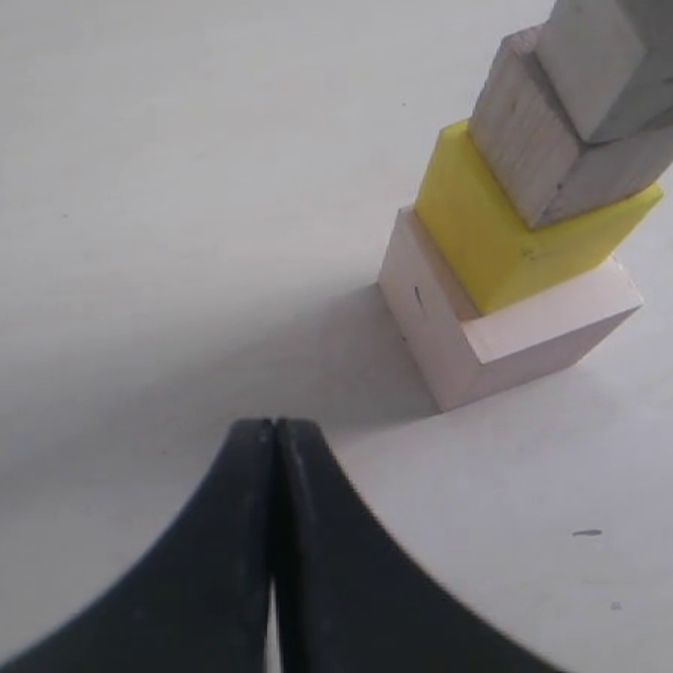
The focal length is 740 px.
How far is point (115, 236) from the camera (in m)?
0.425
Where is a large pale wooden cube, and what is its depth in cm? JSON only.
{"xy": [473, 355], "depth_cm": 31.6}
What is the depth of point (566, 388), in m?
0.385
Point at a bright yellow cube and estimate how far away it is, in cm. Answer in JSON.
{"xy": [506, 261], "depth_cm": 27.9}
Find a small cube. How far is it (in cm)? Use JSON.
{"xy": [556, 175], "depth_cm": 24.1}
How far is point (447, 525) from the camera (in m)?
0.355
